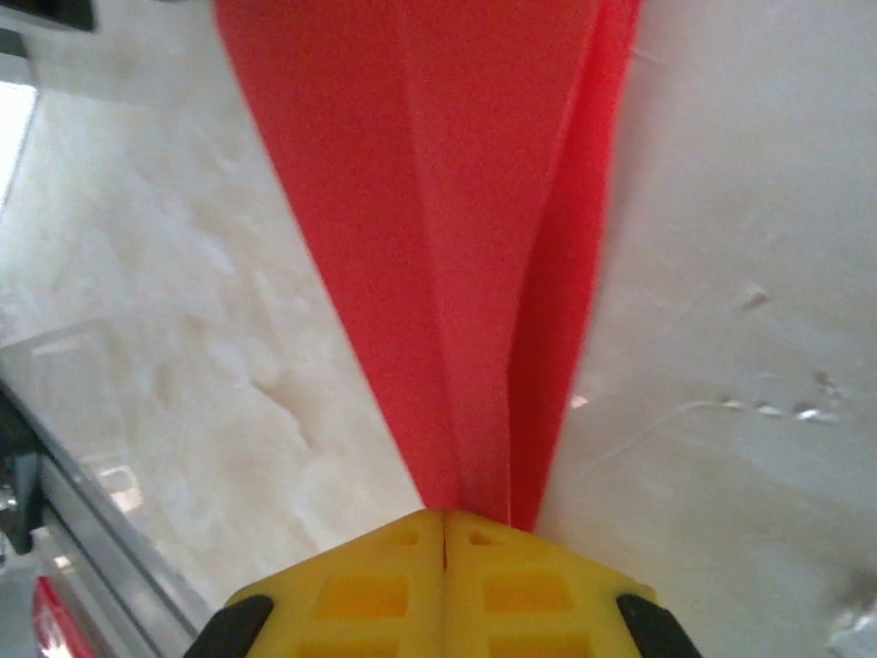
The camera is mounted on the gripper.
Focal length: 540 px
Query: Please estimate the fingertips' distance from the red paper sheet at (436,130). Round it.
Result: 0.07 metres
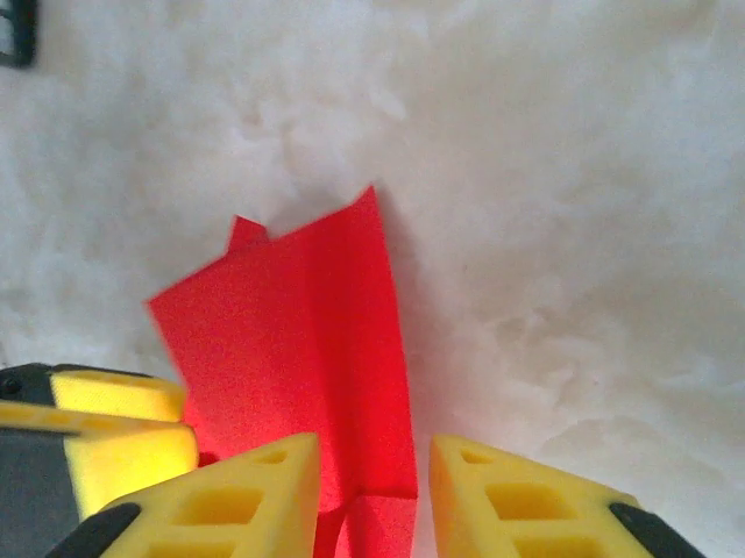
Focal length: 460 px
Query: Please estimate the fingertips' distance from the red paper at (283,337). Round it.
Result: 0.07 metres
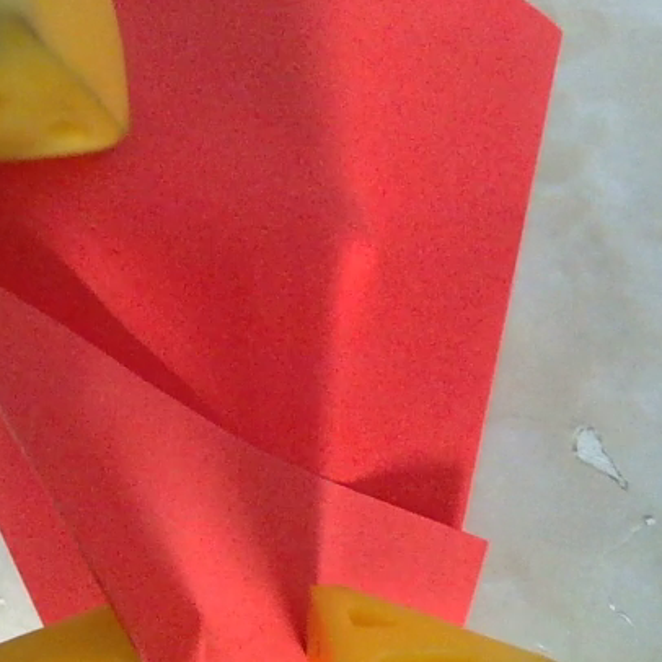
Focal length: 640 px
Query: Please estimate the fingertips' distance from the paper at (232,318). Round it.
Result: 0.05 metres
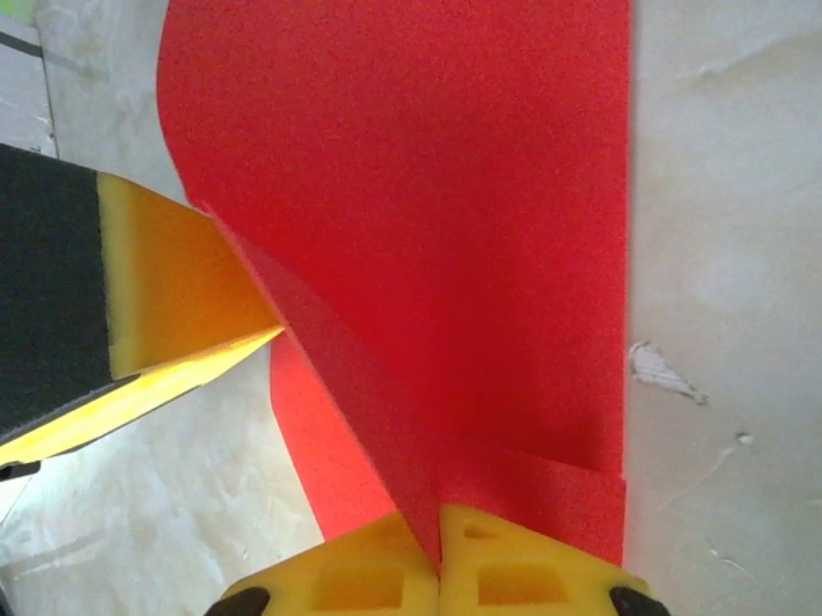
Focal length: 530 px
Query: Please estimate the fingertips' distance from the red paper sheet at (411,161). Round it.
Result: 0.07 metres
